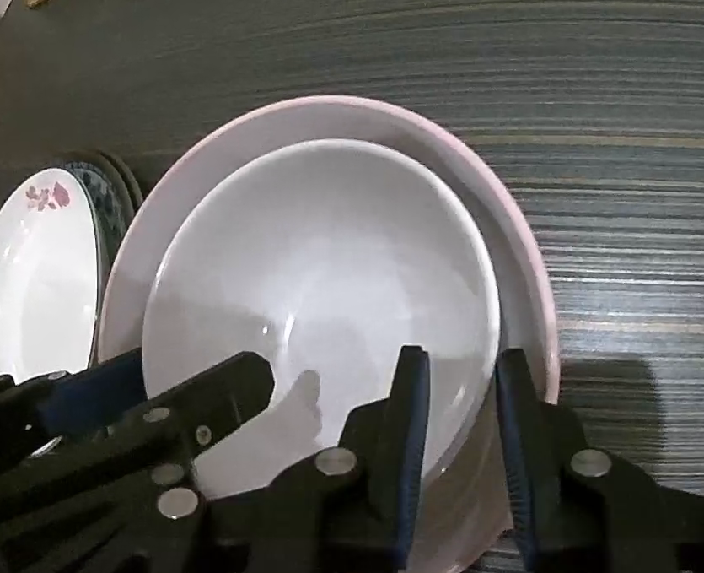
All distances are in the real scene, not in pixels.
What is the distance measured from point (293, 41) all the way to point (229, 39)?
0.175 feet

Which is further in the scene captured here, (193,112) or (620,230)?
(193,112)

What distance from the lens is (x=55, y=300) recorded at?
303 mm

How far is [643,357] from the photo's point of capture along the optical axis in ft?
0.569

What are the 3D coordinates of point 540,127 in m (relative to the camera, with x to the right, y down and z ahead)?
(0.081, -0.069, 0.207)

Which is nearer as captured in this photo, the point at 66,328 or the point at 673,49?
the point at 673,49

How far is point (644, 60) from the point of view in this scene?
0.191 m

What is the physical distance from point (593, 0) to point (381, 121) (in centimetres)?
14.9

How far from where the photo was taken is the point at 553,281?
19.2cm

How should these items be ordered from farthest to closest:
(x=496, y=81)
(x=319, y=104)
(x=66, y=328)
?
1. (x=66, y=328)
2. (x=496, y=81)
3. (x=319, y=104)

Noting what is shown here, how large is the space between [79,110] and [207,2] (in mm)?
137

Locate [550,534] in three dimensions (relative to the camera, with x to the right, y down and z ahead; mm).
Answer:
(27, 38, 67)

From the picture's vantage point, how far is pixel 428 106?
0.231 meters

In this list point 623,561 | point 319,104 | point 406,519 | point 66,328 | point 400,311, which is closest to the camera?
point 623,561

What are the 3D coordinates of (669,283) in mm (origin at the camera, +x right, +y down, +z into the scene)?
(122, 1, 174)

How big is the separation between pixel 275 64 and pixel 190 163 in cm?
12.5

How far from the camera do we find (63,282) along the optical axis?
30.1 centimetres

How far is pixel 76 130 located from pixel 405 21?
27.0 cm

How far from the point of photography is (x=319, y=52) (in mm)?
265

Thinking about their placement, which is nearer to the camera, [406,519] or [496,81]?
[406,519]

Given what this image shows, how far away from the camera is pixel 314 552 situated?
0.065m

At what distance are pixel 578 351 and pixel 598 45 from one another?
0.464 ft

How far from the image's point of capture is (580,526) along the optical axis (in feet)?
0.223
